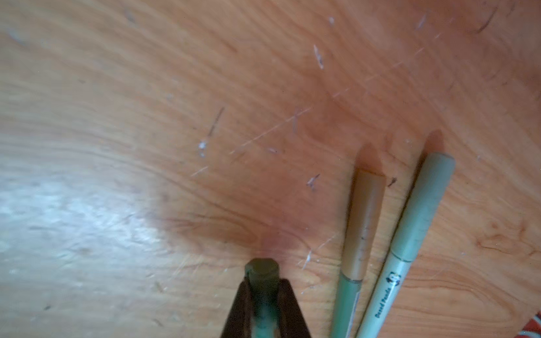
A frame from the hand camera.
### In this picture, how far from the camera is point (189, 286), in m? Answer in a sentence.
The distance from the camera to point (189, 286) is 0.106 m.

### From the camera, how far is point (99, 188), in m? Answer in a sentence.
From the viewpoint of this photo, point (99, 188) is 0.079 m away.

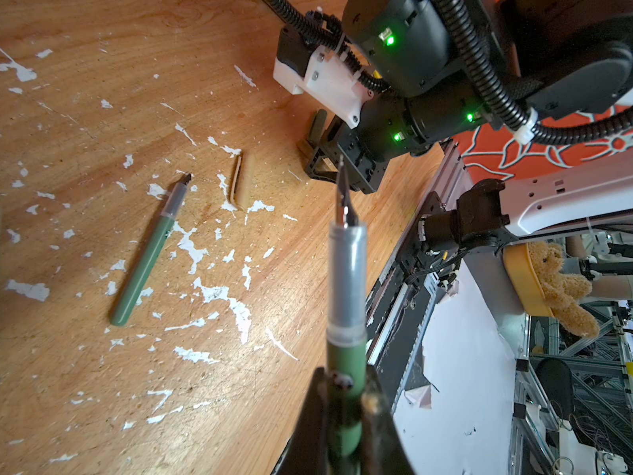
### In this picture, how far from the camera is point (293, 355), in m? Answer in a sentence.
The distance from the camera to point (293, 355) is 0.287 m.

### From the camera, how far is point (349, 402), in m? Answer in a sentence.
From the viewpoint of this photo, point (349, 402) is 0.071 m away.

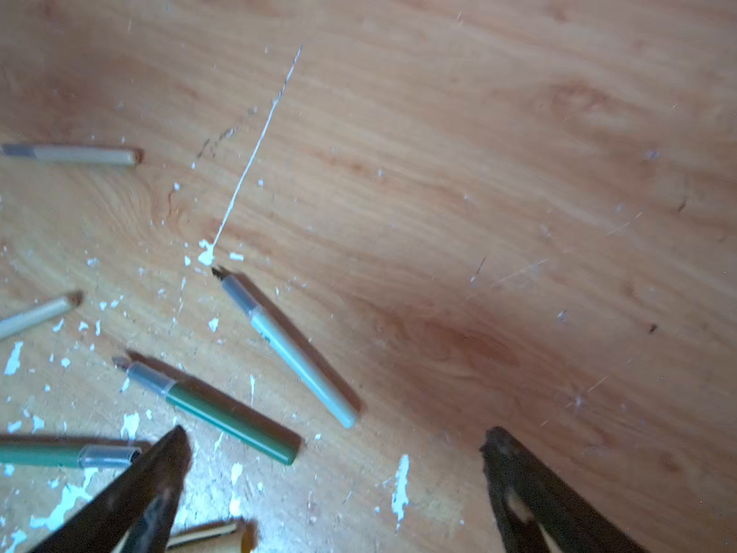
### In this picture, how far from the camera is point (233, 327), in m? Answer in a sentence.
The distance from the camera to point (233, 327) is 0.189 m.

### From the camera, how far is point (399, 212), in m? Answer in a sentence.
From the viewpoint of this photo, point (399, 212) is 0.207 m away.

